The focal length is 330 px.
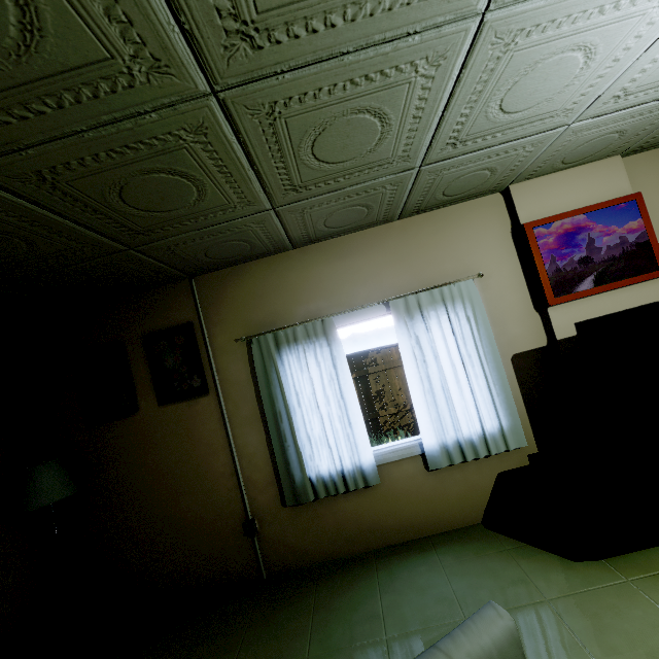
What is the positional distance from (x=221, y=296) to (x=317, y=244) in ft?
3.36

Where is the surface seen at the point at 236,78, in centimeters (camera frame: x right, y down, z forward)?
(-33, -88, 116)

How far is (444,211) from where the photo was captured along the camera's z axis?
10.0 feet

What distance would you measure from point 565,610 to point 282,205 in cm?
297

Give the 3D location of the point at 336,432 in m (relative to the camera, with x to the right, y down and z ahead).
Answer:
(0.06, 0.92, 2.93)

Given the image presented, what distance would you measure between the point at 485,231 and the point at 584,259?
832 mm

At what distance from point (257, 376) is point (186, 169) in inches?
73.1

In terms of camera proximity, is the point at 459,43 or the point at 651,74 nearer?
the point at 459,43

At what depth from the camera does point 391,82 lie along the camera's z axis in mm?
1371

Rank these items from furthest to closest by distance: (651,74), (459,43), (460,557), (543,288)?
(543,288), (460,557), (651,74), (459,43)

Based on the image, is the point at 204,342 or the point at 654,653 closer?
the point at 654,653

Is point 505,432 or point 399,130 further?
point 505,432

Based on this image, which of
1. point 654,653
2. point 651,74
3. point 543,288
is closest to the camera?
point 654,653

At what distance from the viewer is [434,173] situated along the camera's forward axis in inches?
90.7

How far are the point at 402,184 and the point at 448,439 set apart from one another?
2128 millimetres

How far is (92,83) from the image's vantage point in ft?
3.42

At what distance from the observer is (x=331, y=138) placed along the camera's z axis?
1625mm

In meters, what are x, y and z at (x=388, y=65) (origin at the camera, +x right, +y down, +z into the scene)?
(0.23, -1.02, 1.28)

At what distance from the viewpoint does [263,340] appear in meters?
3.01

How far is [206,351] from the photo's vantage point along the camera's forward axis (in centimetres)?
309

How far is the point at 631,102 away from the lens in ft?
6.74

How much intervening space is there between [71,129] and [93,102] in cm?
16

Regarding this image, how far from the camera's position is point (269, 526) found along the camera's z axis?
297cm
